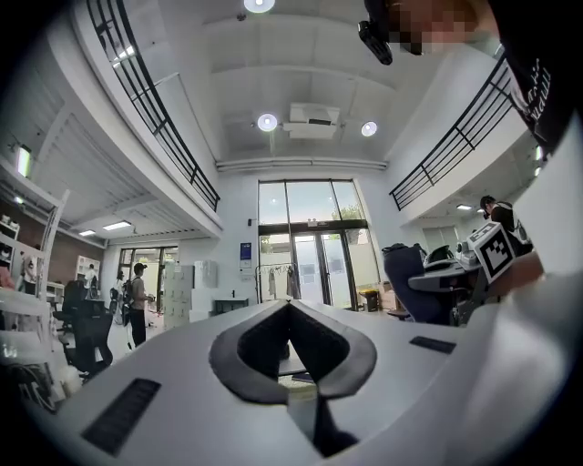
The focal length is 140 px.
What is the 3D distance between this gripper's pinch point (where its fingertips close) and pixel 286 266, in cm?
339.4

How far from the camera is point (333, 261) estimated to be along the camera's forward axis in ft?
12.10

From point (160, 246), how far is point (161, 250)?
0.15 metres

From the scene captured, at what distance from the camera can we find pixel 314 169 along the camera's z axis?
173.06 inches

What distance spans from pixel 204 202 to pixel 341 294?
399.3 cm

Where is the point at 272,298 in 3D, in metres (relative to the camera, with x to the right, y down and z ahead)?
(-0.344, 1.594, 3.230)

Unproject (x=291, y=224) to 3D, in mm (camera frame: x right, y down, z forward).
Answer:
(125, -285, 3957)

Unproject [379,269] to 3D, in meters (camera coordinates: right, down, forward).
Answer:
(2.740, 1.059, 3.552)

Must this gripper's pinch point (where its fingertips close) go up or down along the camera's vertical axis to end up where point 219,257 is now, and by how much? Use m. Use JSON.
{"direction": "down", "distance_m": 0.542}

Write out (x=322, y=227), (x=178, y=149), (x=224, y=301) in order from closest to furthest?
(x=178, y=149)
(x=224, y=301)
(x=322, y=227)

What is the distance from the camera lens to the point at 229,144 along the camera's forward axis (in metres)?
4.15

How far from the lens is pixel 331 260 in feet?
12.12

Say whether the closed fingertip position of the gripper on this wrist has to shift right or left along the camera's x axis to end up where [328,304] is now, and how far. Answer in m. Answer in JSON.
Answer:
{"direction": "right", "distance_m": 1.082}

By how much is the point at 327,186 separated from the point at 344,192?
662 millimetres

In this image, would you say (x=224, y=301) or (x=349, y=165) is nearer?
(x=224, y=301)

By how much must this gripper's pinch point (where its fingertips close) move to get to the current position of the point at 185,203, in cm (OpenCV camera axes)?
(-176.6, -59.0, 193.8)

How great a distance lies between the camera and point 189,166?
235.3 centimetres

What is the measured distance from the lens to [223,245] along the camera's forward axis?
11.292ft

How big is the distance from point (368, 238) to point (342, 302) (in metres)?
2.11

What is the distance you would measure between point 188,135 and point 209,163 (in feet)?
3.84

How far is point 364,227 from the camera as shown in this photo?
4.07 metres

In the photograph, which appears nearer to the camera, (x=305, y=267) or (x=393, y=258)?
(x=393, y=258)

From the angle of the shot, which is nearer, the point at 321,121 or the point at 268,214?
the point at 321,121

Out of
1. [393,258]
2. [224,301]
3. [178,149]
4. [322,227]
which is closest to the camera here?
[393,258]

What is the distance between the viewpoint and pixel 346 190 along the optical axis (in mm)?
4597

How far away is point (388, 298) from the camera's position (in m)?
2.67

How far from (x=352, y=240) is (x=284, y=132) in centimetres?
416.1
